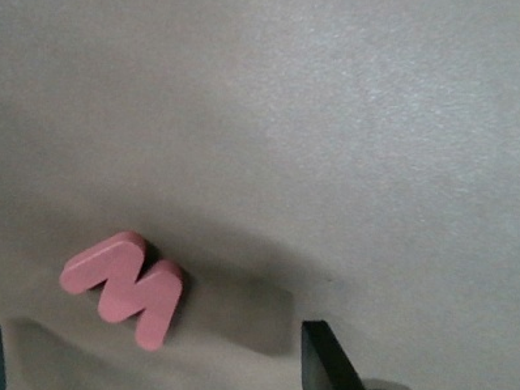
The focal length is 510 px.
**Question:** How far the fingers are from the pink zigzag letter? [centimetres] Say it as you would aloud.
**Answer:** four centimetres

